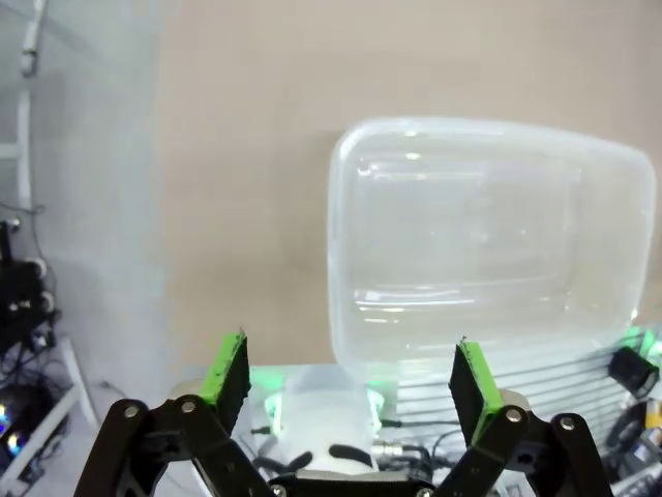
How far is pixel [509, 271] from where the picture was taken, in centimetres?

About 39.7 cm

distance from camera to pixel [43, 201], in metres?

About 1.147 m

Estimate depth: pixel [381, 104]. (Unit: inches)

About 13.6 in

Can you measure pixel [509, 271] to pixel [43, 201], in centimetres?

About 153.6 cm

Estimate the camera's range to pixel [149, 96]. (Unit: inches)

About 42.9 in

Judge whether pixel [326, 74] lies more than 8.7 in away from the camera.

Yes

